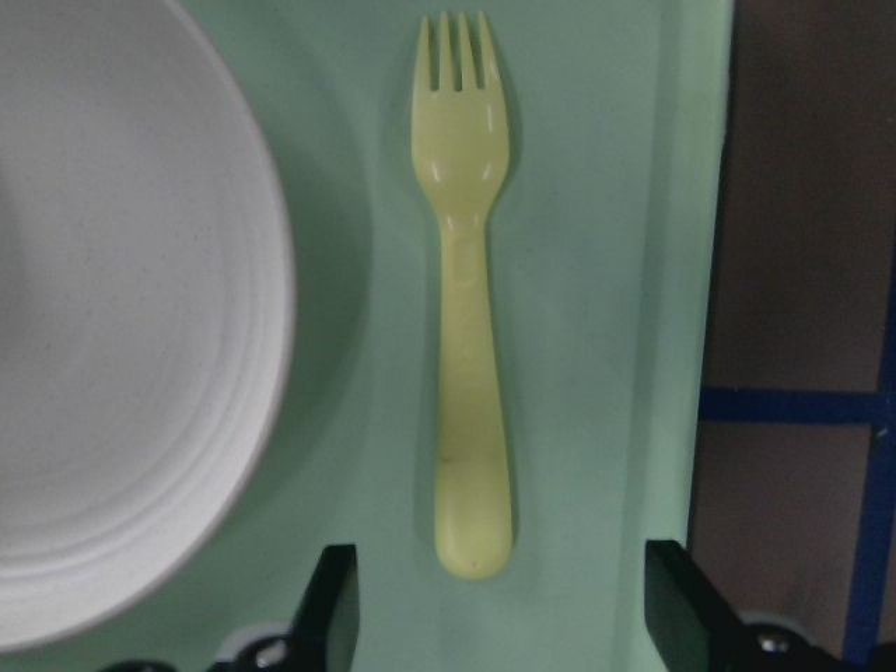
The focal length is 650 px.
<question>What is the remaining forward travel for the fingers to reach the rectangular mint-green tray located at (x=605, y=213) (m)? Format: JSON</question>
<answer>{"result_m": 0.023}</answer>
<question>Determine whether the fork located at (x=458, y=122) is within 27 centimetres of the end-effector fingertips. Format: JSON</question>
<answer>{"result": true}</answer>
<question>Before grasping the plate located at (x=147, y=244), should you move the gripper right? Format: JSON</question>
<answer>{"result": false}</answer>
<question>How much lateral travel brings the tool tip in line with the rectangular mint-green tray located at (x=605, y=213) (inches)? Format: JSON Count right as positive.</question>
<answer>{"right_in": 1.1}</answer>
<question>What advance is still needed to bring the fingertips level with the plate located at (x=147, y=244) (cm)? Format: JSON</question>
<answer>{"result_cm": 1.9}</answer>
